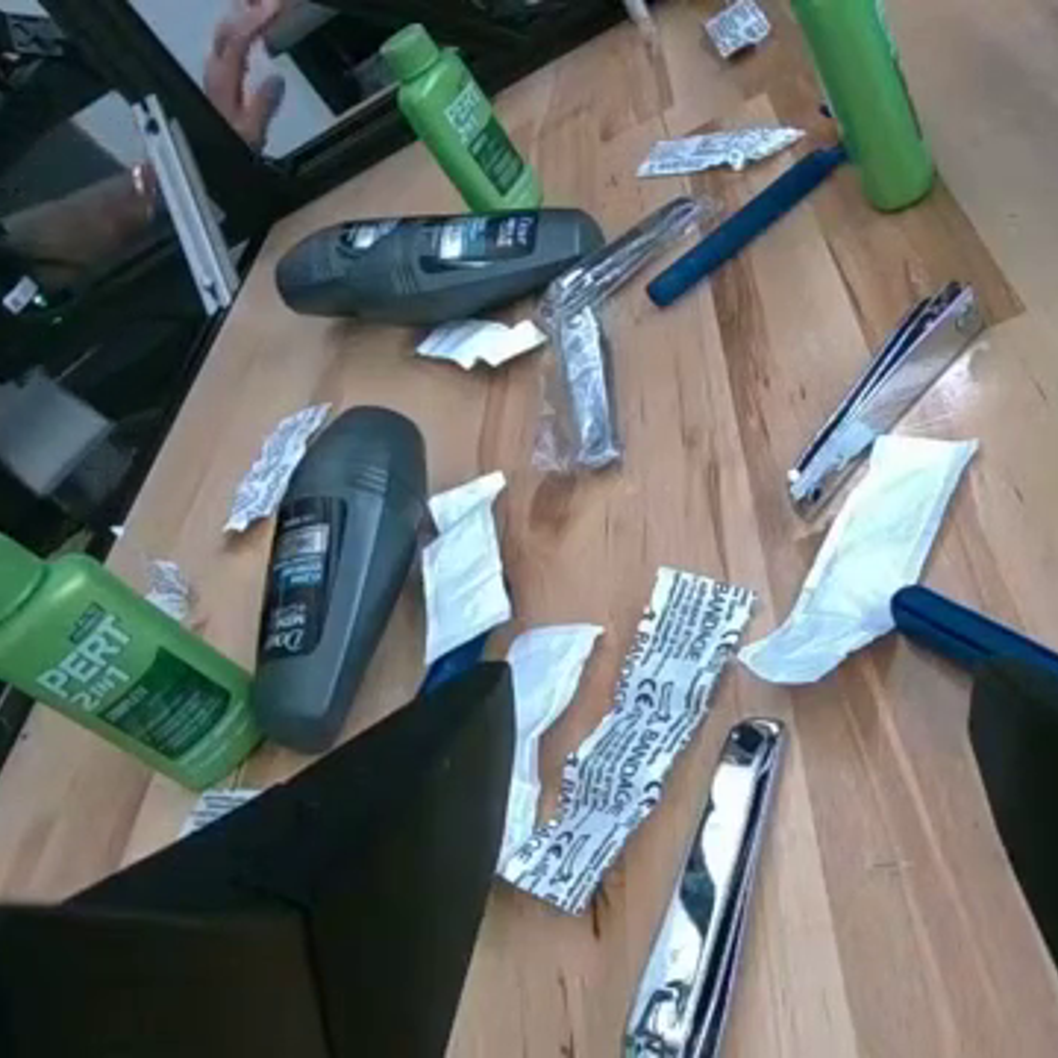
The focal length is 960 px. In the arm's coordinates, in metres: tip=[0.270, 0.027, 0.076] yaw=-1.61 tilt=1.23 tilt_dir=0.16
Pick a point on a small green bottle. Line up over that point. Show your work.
Small green bottle: at (900, 177)
Where the gripper would land: (974, 975)
Offset right in the image ≈ 0.038 m (measured parallel to the ground, though from here the point appears left of the landing spot)
Offset up in the image ≈ 0.243 m
Image right, in the arm's axes = (cos(yaw), sin(yaw)) = (cos(-1.61), sin(-1.61)) = (-0.039, -0.999)
Image up, in the arm's axes = (-sin(yaw), cos(yaw)) = (0.999, -0.039)
Move = offset right * image right + offset up * image up = 0.038 * (-0.039, -0.999) + 0.243 * (0.999, -0.039) = (0.241, -0.047) m
New position = tip + move = (0.270, 0.027) + (0.241, -0.047) = (0.511, -0.020) m
Distance to move = sqrt(0.241^2 + (-0.047)^2) = 0.246 m
Lined up before moving (within 0.02 m)? 0.246 >= 0.02, so no
